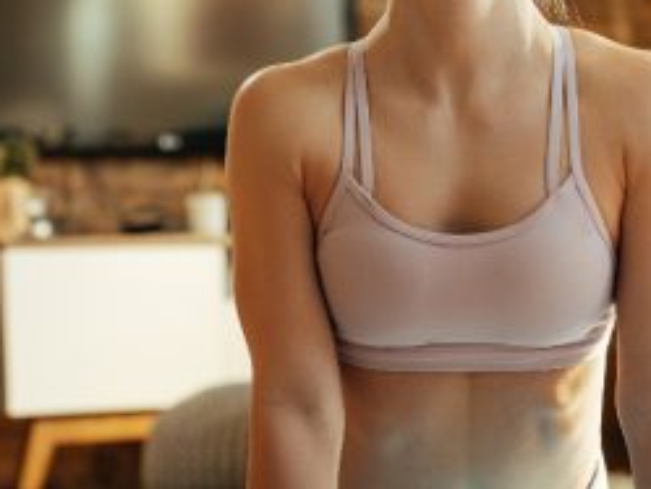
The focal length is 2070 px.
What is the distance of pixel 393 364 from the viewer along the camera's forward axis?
216 centimetres

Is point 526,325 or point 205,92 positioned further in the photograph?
point 205,92

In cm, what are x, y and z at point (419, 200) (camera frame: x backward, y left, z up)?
(-211, -10, 5)

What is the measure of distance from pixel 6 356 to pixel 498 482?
2.87 m

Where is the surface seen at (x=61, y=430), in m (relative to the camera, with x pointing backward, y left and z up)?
(-5.12, 0.66, -0.46)

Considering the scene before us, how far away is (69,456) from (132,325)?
649mm

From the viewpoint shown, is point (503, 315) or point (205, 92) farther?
point (205, 92)

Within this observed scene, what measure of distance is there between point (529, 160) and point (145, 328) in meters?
3.11

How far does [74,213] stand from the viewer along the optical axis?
223 inches

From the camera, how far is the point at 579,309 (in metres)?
2.14

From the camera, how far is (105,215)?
570cm

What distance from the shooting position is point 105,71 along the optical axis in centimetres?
566

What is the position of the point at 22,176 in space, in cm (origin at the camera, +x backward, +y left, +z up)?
(-530, 78, 17)

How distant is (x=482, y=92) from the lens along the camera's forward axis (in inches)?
84.4

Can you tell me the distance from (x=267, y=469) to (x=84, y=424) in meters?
3.17

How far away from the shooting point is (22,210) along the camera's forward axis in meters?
5.21

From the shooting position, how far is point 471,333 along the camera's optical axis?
215 centimetres

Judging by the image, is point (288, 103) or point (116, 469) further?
point (116, 469)

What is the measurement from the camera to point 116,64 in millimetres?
5678

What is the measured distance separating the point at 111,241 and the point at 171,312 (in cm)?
24

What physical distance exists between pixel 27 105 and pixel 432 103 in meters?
3.53
